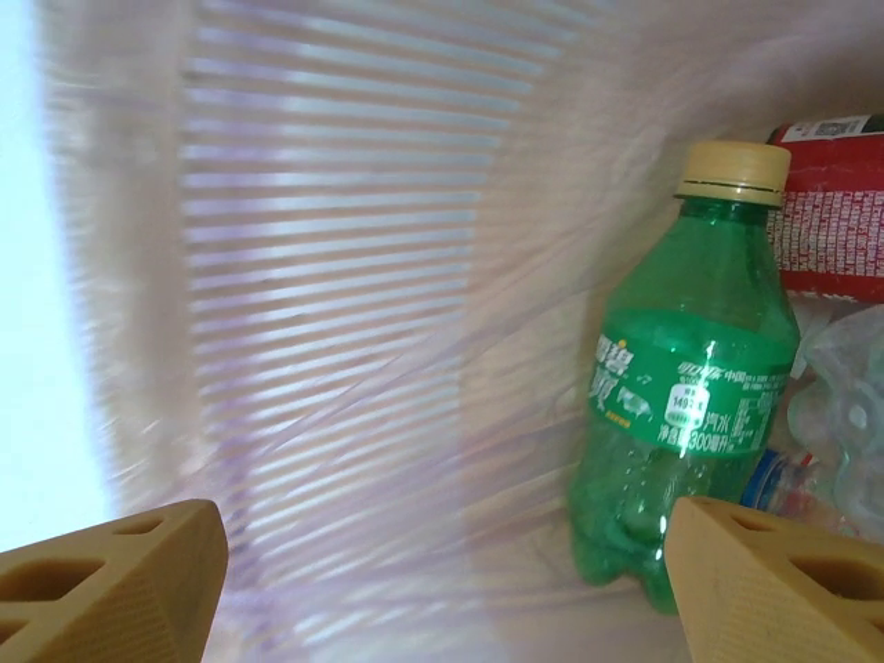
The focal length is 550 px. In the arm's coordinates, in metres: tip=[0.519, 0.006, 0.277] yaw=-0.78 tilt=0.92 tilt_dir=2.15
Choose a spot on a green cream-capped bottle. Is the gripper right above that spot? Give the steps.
Green cream-capped bottle: pixel (684, 401)
Going straight down, the gripper lands at: (741, 377)
Gap right in the image ≈ -0.012 m
Gap up in the image ≈ -0.009 m
Image right, in the arm's axes = (cos(yaw), sin(yaw)) = (cos(-0.78), sin(-0.78)) = (0.711, -0.703)
Image up, in the arm's axes = (-sin(yaw), cos(yaw)) = (0.703, 0.711)
Move = gap right × image right + gap up × image up = -0.012 × (0.711, -0.703) + (-0.009) × (0.703, 0.711) = (-0.015, 0.002) m
Goal = tip + move = (0.519, 0.006) + (-0.015, 0.002) = (0.504, 0.008) m
Length of the move = √((-0.015)² + 0.002²) = 0.015 m
Lined up (within 0.02 m)? 0.015 < 0.02, so yes
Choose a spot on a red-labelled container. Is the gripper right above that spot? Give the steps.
Red-labelled container: pixel (829, 207)
Going straight down, the gripper lands at: (741, 377)
Gap right in the image ≈ 0.001 m
Gap up in the image ≈ 0.047 m
Image right, in the arm's axes = (cos(yaw), sin(yaw)) = (cos(-0.78), sin(-0.78)) = (0.711, -0.703)
Image up, in the arm's axes = (-sin(yaw), cos(yaw)) = (0.703, 0.711)
Move = gap right × image right + gap up × image up = 0.001 × (0.711, -0.703) + 0.047 × (0.703, 0.711) = (0.034, 0.033) m
Goal = tip + move = (0.519, 0.006) + (0.034, 0.033) = (0.553, 0.039) m
Length of the move = √(0.034² + 0.033²) = 0.047 m
Lined up (within 0.02 m)? 0.047 ≥ 0.02, so no
